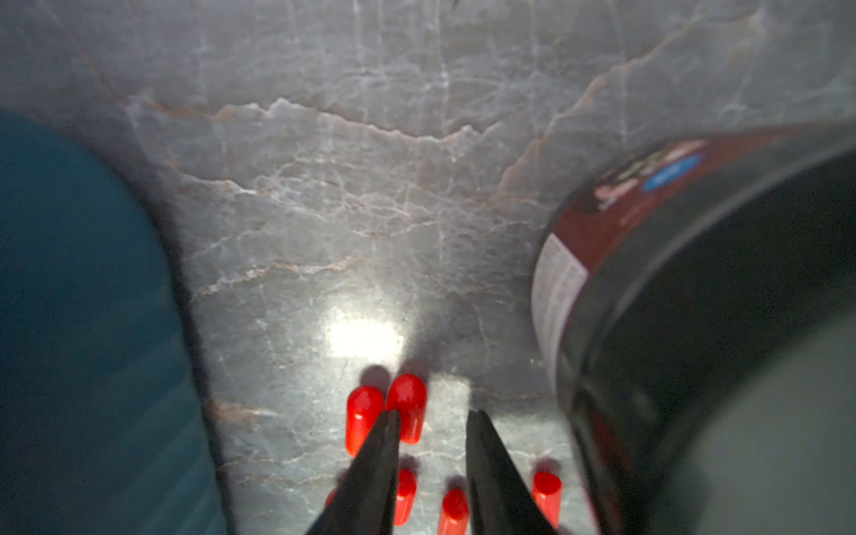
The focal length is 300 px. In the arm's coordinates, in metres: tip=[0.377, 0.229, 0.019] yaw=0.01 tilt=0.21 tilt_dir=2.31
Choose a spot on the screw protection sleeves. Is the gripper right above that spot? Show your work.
Screw protection sleeves: at (407, 402)
Spot straight below the gripper: (434, 414)
Gap right in the image ≈ -0.008 m
Gap up in the image ≈ 0.007 m
Image right, in the arm's axes = (cos(yaw), sin(yaw)) = (cos(0.01), sin(0.01)) = (1.000, 0.010)
Image up, in the arm's axes = (-sin(yaw), cos(yaw)) = (-0.010, 1.000)
Move = gap right × image right + gap up × image up = -0.008 × (1.000, 0.010) + 0.007 × (-0.010, 1.000) = (-0.008, 0.007) m
Goal = tip + move = (0.377, 0.229) + (-0.008, 0.007) = (0.369, 0.236) m
Length of the move = √((-0.008)² + 0.007²) = 0.011 m
Lined up (within 0.02 m)? 0.011 < 0.02, so yes
